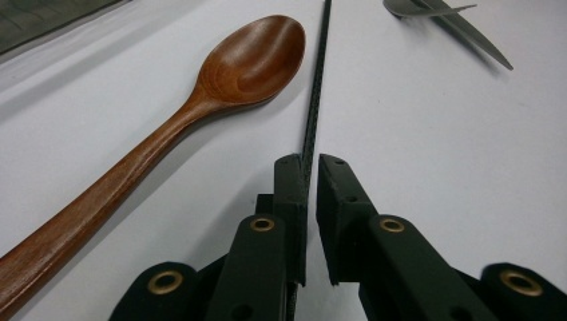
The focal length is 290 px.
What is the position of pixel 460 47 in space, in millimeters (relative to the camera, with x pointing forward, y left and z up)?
(200, -123, 79)

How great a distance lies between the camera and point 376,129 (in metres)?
0.151

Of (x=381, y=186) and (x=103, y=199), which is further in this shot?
(x=381, y=186)

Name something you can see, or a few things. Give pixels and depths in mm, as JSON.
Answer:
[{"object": "thin black stick", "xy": [312, 100], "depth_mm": 152}, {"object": "wooden spoon", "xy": [201, 100], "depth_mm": 127}]

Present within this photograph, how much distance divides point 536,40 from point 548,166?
123 millimetres

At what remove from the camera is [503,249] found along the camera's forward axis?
127 millimetres

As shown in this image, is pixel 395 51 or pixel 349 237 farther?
pixel 395 51

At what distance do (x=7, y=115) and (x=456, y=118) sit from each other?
0.724 ft

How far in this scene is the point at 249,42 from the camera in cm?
14.5

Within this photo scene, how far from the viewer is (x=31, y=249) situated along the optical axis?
0.301ft

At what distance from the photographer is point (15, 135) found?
12.0 centimetres

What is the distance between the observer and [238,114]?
14.2cm

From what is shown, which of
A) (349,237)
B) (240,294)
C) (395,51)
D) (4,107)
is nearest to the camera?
(240,294)

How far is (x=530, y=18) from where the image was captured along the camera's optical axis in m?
0.235

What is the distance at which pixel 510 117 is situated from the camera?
172 mm

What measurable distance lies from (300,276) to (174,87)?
0.111m

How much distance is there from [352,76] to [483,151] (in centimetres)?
8.1

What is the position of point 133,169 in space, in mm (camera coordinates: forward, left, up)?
(111, 58, -3)
